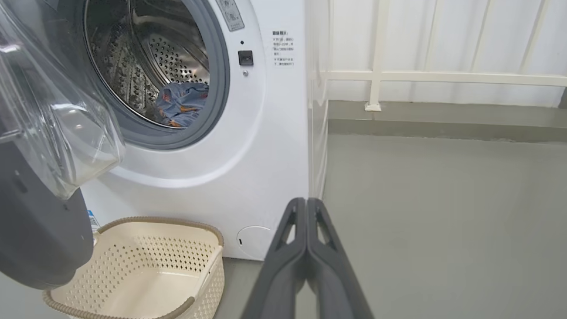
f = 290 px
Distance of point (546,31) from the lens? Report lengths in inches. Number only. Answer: 35.2
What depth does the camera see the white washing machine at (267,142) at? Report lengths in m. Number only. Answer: 0.464
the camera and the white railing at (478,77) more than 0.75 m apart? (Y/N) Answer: Y
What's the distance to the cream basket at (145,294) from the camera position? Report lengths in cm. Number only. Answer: 60.5
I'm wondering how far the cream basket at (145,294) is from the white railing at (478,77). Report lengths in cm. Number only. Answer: 119.2
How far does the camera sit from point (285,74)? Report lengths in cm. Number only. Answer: 40.9
